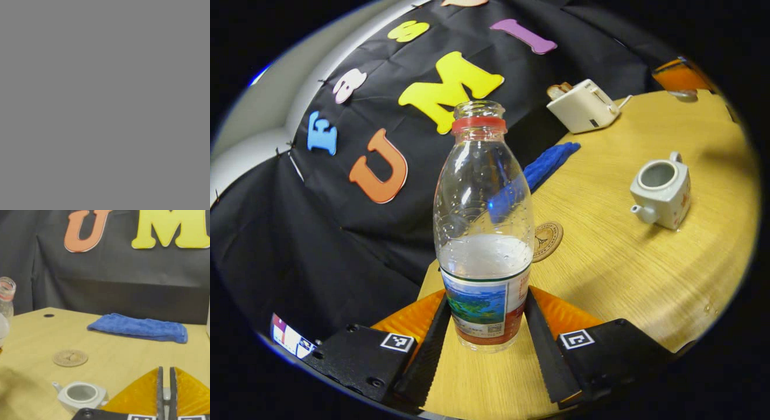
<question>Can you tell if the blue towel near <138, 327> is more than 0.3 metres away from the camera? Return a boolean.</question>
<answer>true</answer>
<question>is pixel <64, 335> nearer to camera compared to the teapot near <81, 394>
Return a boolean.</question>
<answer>false</answer>
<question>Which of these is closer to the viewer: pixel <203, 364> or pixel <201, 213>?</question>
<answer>pixel <203, 364></answer>
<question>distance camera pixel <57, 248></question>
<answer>0.969 metres</answer>
